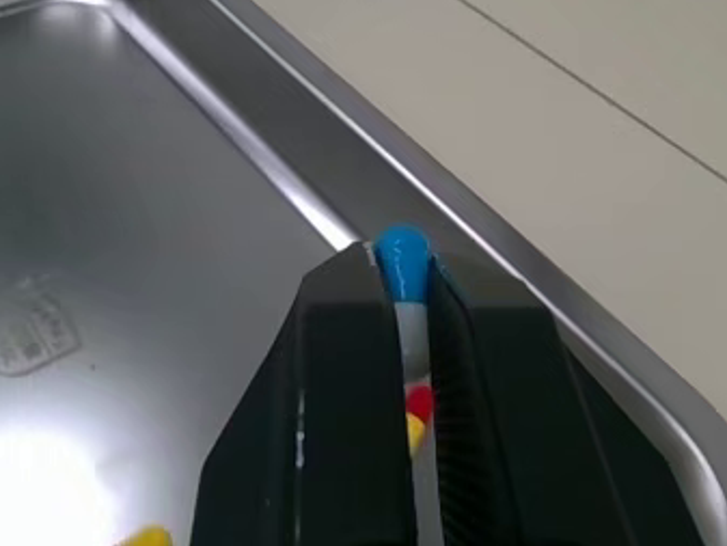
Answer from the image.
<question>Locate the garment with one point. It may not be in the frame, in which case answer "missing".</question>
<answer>missing</answer>
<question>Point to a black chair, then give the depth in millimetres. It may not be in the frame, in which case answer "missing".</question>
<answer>missing</answer>
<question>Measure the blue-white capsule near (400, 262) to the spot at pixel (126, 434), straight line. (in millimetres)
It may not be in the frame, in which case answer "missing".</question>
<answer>118 mm</answer>
